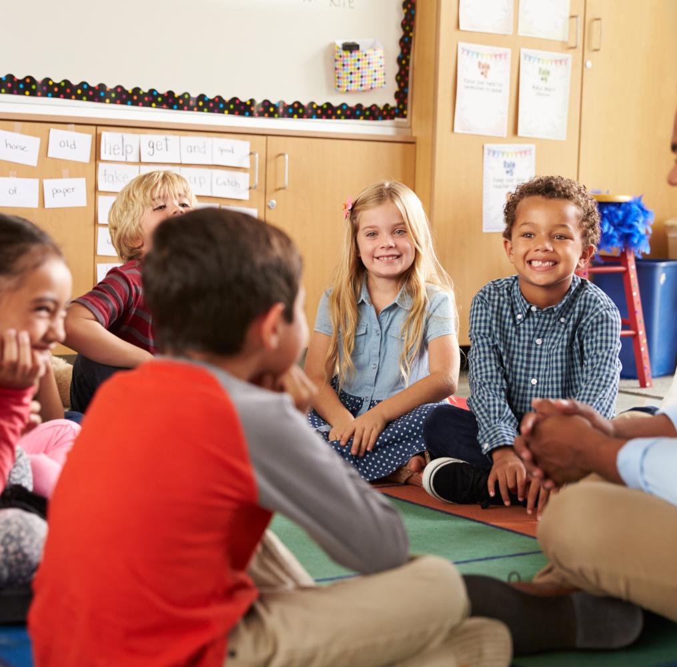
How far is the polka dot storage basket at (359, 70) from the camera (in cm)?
346.1
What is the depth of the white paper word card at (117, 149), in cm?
314.6
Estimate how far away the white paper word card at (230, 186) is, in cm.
333.2
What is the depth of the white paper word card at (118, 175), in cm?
315.0
